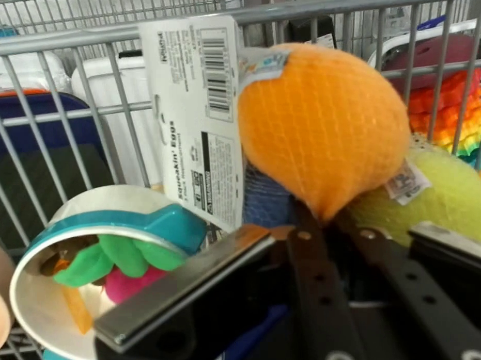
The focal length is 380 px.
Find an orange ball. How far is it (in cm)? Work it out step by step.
Location: (324, 115)
Opposite edges: (270, 80), (388, 179)
Size in pixels = sqrt((388 - 270)^2 + (179 - 80)^2) = 154 px
Real size ≈ 6.0 cm
Depth = focal length * real size / size in pixels = 380 * 6.0 / 154 = 14.8 cm
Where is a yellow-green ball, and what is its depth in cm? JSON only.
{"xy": [456, 203], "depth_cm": 15.0}
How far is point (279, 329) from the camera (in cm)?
8.8
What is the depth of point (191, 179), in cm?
20.9
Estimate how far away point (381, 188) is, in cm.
15.6
